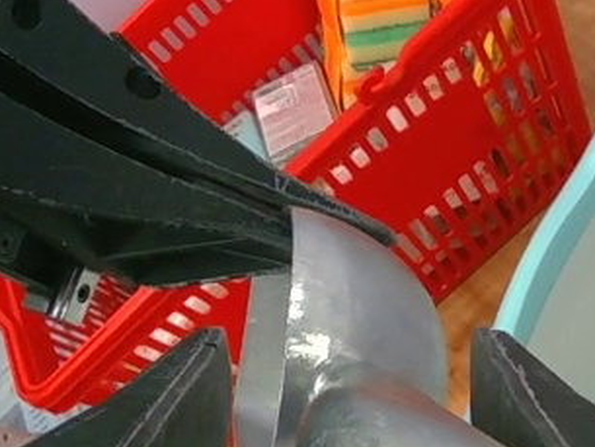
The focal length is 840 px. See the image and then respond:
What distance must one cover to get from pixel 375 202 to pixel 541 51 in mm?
152

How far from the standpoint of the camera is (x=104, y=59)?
203 millimetres

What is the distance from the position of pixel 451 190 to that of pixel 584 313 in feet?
0.426

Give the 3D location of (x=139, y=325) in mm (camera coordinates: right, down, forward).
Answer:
(-96, 63, 522)

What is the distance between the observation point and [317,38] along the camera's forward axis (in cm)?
80.8

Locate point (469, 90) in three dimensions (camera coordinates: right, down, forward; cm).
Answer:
(11.4, -8.7, 54.7)

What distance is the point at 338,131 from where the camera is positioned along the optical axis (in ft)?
1.669

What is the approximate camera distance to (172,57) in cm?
76.4

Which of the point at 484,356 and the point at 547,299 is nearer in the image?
the point at 484,356

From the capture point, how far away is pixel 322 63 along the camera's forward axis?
2.696 ft

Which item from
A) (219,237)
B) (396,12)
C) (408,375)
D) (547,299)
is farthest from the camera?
(396,12)

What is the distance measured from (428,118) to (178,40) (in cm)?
30.1

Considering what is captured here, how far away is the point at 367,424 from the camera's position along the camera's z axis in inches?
4.08

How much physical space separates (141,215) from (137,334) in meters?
0.334

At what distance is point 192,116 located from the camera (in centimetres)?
21.4

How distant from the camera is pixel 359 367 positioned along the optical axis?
6.67 inches

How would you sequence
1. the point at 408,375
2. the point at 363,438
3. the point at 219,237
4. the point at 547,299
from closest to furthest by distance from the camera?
the point at 363,438 → the point at 408,375 → the point at 219,237 → the point at 547,299

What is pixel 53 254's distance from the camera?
24.8 cm

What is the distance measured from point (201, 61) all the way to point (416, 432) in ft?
2.314

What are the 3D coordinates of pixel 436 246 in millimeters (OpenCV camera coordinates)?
(107, 18, 639)

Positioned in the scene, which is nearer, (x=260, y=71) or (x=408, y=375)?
(x=408, y=375)

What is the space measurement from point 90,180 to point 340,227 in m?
0.060

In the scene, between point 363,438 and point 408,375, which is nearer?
point 363,438
